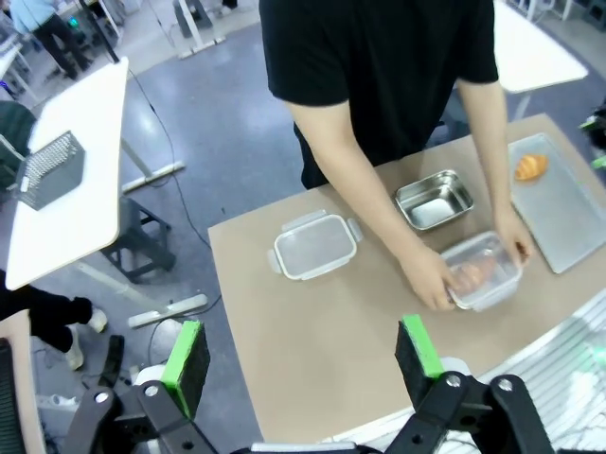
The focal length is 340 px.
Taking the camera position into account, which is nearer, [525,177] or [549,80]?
[525,177]

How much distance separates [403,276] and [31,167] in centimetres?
146.7

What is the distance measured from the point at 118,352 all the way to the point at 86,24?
425.3 centimetres

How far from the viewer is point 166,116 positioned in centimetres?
251.7

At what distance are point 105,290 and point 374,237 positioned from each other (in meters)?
1.817

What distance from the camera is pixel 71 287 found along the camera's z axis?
1.942 m

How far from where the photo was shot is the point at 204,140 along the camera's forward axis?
2.310 m

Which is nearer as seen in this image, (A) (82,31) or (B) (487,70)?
(B) (487,70)

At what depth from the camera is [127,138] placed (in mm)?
2489

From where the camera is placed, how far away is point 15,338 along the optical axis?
2.783 ft

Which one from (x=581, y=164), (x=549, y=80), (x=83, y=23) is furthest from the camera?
(x=83, y=23)

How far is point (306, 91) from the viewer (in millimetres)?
556

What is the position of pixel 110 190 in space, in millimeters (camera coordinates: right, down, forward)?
(-664, -143, 1052)

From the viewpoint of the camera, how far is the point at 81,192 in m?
1.079

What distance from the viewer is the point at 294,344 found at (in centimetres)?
73.8

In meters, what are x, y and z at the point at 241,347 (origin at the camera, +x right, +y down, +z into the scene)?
(-0.140, 0.265, 0.749)

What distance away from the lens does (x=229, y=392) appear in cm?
151.9

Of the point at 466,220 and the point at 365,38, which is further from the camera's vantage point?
the point at 466,220

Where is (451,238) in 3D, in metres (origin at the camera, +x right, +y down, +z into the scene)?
(0.368, 0.017, 0.799)

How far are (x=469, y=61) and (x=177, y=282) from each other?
1.755m

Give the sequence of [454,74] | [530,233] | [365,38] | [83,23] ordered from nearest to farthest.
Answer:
[365,38] < [454,74] < [530,233] < [83,23]

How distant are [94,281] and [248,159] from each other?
4.276 ft

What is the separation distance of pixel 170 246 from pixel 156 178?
56.4cm
